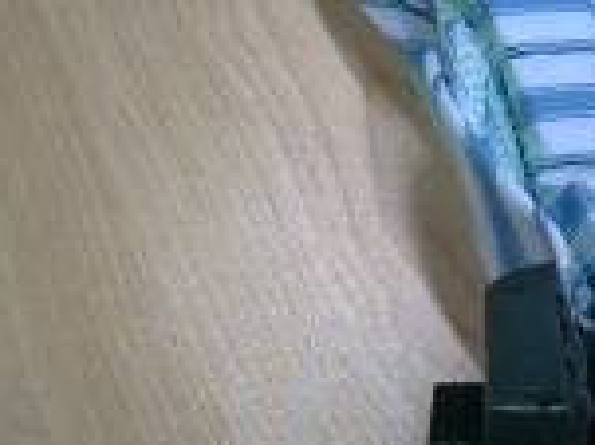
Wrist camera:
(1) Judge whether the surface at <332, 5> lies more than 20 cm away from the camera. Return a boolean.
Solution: false
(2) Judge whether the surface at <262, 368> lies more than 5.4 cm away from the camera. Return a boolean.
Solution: true
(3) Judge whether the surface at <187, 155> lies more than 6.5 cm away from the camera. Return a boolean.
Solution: true
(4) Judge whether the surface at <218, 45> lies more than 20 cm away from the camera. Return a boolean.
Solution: false
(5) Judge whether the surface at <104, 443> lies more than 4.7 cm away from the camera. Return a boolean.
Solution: true
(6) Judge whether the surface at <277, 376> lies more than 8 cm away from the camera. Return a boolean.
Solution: true
